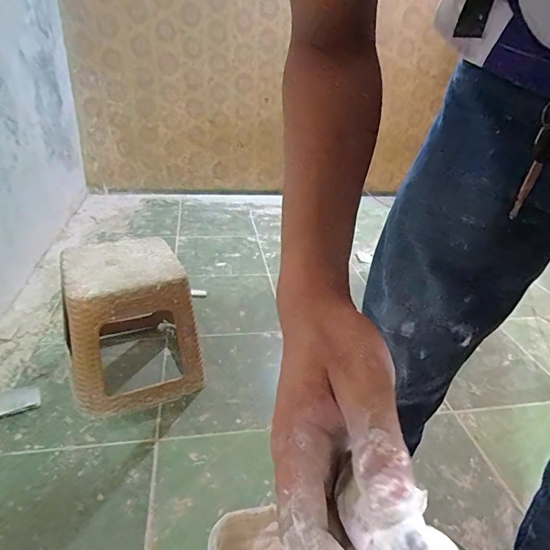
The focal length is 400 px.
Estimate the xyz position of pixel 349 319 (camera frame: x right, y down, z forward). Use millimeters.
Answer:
(39, 24, 213)

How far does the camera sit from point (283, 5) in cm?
221.1

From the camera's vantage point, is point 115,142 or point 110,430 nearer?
point 110,430

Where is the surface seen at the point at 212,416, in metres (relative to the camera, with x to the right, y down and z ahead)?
(-0.170, 0.385, 1.096)

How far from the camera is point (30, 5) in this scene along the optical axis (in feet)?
5.731

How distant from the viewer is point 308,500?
15.6 centimetres

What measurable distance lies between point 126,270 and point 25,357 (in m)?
0.543

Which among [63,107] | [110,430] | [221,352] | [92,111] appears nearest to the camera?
[110,430]

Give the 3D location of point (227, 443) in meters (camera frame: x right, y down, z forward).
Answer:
(-0.118, 0.423, 1.014)

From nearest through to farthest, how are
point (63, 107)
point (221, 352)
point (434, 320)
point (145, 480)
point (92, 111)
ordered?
point (434, 320) < point (145, 480) < point (221, 352) < point (63, 107) < point (92, 111)

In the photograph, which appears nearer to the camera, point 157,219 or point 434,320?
point 434,320

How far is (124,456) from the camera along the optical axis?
3.200 ft

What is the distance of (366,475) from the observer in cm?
14.8

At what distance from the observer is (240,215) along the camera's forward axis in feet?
7.915

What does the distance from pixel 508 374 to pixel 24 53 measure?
223.7 cm

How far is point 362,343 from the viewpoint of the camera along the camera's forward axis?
0.197 m

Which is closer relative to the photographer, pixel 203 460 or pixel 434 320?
pixel 434 320

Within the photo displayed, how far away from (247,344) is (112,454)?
0.532 metres

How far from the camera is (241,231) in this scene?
2204mm

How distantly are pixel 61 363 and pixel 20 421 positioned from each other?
8.96 inches

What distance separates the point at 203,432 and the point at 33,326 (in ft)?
2.629

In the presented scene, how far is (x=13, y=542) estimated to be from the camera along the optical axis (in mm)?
795

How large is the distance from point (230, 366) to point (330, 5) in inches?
43.22
